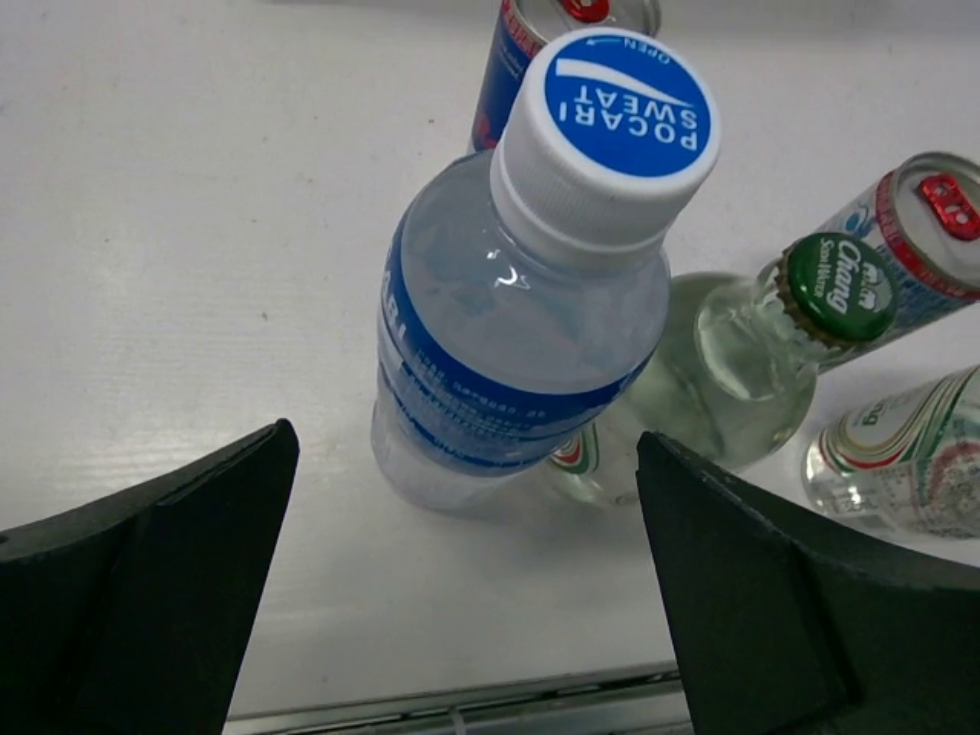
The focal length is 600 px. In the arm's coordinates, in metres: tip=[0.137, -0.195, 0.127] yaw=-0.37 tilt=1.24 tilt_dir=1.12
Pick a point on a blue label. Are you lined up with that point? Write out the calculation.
Blue label: pixel (623, 100)
Where the gripper would land if lowered straight down: (464, 442)
Offset right in the picture ~ 0.005 m
Offset up in the picture ~ 0.029 m
Picture right, in the arm's axes = (cos(yaw), sin(yaw)) = (cos(-0.37), sin(-0.37)) = (0.932, -0.362)
Picture up, in the arm's axes = (-sin(yaw), cos(yaw)) = (0.362, 0.932)
Move = offset right * picture right + offset up * picture up = 0.005 * (0.932, -0.362) + 0.029 * (0.362, 0.932) = (0.015, 0.025) m
Goal = tip + move = (0.137, -0.195) + (0.015, 0.025) = (0.152, -0.170) m
Distance to move = sqrt(0.015**2 + 0.025**2) = 0.029 m
Lined up (within 0.02 m)? 0.029 >= 0.02, so no
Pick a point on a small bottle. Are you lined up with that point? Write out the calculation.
Small bottle: pixel (726, 386)
Where the gripper would land if lowered straight down: (464, 442)
Offset right in the picture ~ 0.069 m
Offset up in the picture ~ 0.017 m
Picture right, in the arm's axes = (cos(yaw), sin(yaw)) = (cos(-0.37), sin(-0.37)) = (0.932, -0.362)
Picture up, in the arm's axes = (-sin(yaw), cos(yaw)) = (0.362, 0.932)
Move = offset right * picture right + offset up * picture up = 0.069 * (0.932, -0.362) + 0.017 * (0.362, 0.932) = (0.070, -0.009) m
Goal = tip + move = (0.137, -0.195) + (0.070, -0.009) = (0.207, -0.204) m
Distance to move = sqrt(0.070**2 + (-0.009)**2) = 0.071 m
Lined up (within 0.02 m)? 0.071 >= 0.02, so no
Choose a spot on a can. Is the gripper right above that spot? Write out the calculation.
Can: pixel (529, 23)
Where the gripper would land if lowered straight down: (464, 442)
Offset right in the picture ~ 0.015 m
Offset up in the picture ~ 0.130 m
Picture right, in the arm's axes = (cos(yaw), sin(yaw)) = (cos(-0.37), sin(-0.37)) = (0.932, -0.362)
Picture up, in the arm's axes = (-sin(yaw), cos(yaw)) = (0.362, 0.932)
Move = offset right * picture right + offset up * picture up = 0.015 * (0.932, -0.362) + 0.130 * (0.362, 0.932) = (0.061, 0.116) m
Goal = tip + move = (0.137, -0.195) + (0.061, 0.116) = (0.198, -0.079) m
Distance to move = sqrt(0.061**2 + 0.116**2) = 0.131 m
Lined up (within 0.02 m)? 0.131 >= 0.02, so no
